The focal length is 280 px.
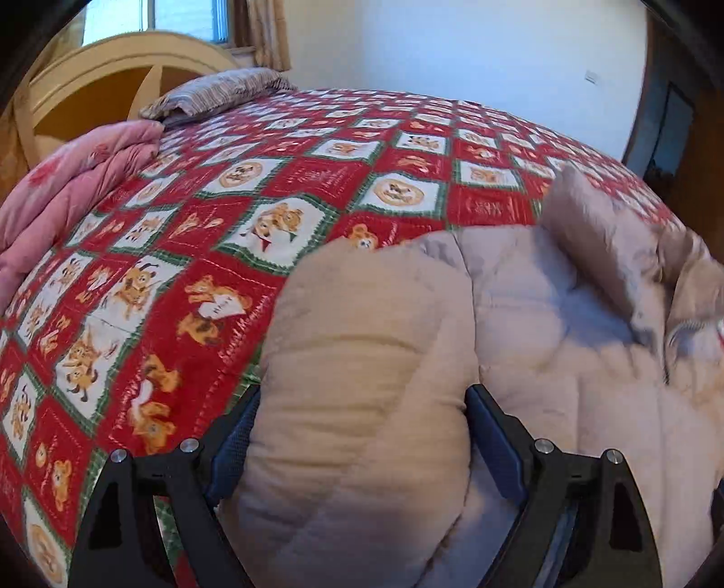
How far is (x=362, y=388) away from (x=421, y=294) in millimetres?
52

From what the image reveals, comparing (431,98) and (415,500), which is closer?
(415,500)

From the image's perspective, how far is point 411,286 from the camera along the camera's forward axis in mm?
119

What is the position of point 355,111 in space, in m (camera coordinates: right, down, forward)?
(-0.020, -0.453, 0.514)

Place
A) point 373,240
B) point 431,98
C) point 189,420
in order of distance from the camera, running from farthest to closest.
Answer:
point 431,98 → point 373,240 → point 189,420

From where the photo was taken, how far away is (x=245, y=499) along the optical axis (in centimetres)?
7.0

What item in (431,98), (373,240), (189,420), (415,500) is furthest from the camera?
(431,98)

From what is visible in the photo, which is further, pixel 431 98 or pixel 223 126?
pixel 431 98

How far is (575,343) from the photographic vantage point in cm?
11.4

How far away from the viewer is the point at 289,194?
0.251 meters

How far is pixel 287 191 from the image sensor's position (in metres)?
0.256

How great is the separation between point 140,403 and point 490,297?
0.208 m

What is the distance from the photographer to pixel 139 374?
0.418 ft

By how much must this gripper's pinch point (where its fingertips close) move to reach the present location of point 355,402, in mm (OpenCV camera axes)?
(-3, -6, -46)

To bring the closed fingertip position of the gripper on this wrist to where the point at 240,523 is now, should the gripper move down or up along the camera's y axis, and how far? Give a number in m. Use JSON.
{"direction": "down", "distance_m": 0.037}

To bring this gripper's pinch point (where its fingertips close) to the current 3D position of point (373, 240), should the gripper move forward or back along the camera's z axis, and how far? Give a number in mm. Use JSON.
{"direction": "forward", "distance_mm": 91}

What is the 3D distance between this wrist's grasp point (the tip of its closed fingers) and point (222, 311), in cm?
10.3

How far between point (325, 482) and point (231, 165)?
1.259ft

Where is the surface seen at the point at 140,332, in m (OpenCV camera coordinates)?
(-0.155, 0.014, 0.147)

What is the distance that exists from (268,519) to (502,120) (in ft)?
3.179

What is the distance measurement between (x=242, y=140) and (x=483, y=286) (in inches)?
19.27

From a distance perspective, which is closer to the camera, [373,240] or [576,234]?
[576,234]

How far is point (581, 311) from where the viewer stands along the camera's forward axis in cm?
12.9

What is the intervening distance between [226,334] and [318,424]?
104 millimetres

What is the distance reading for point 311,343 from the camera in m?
0.097

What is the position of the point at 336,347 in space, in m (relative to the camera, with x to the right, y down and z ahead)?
(-0.010, 0.012, 0.094)

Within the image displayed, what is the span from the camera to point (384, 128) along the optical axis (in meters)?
0.413
